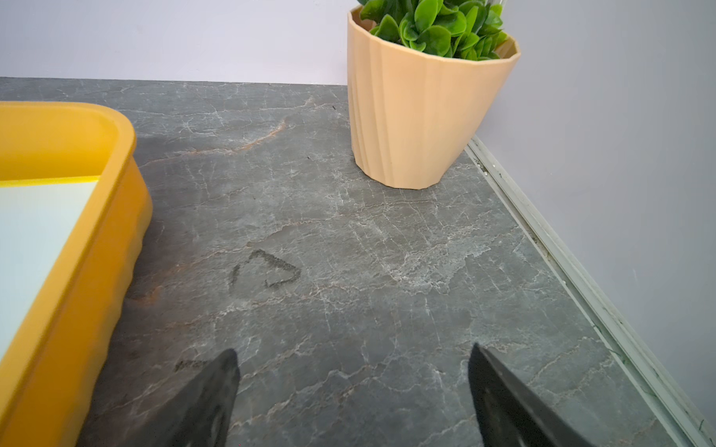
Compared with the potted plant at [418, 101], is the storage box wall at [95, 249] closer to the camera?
yes

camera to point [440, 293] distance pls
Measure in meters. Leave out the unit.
0.199

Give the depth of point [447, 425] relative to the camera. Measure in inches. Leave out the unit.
5.9

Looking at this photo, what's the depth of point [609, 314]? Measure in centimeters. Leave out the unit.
20.7

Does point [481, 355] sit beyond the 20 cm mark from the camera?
no

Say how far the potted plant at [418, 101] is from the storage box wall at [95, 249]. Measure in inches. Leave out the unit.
8.0

